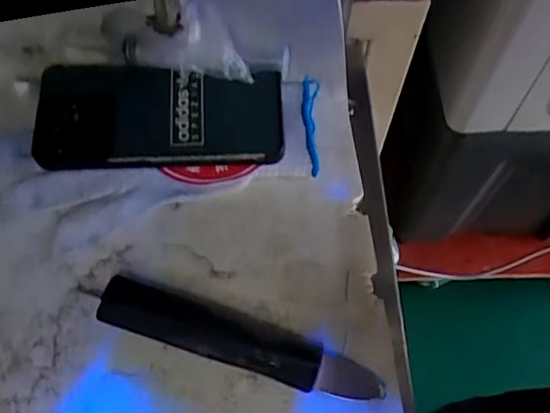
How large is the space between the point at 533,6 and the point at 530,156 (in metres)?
0.30

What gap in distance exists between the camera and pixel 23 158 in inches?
15.04

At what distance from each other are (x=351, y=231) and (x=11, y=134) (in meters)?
0.24

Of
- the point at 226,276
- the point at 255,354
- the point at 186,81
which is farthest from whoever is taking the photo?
the point at 186,81

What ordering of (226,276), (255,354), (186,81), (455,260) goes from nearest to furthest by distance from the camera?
1. (255,354)
2. (226,276)
3. (186,81)
4. (455,260)

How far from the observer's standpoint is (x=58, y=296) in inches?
13.69

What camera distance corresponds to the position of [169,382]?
330 mm

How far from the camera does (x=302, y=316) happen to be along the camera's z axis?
0.35m

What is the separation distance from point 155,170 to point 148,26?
98 mm

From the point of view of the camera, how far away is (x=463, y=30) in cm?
57.2

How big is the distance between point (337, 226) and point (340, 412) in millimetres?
118

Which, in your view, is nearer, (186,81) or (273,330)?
(273,330)

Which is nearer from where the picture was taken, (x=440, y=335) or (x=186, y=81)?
(x=186, y=81)

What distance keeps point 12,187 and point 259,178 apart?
0.527ft

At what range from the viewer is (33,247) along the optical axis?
0.36m

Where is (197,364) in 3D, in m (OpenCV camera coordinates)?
(-0.044, 0.090, 0.330)

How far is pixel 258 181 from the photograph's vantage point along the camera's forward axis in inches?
15.30

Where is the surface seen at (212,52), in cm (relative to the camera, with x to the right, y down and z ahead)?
(-4.1, -10.1, 38.0)

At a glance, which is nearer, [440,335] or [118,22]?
[118,22]

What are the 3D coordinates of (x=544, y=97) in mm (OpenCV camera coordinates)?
(314, -127, 672)

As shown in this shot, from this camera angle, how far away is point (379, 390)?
32.6 cm

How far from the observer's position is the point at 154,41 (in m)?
0.39

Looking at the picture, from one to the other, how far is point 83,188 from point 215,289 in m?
0.11
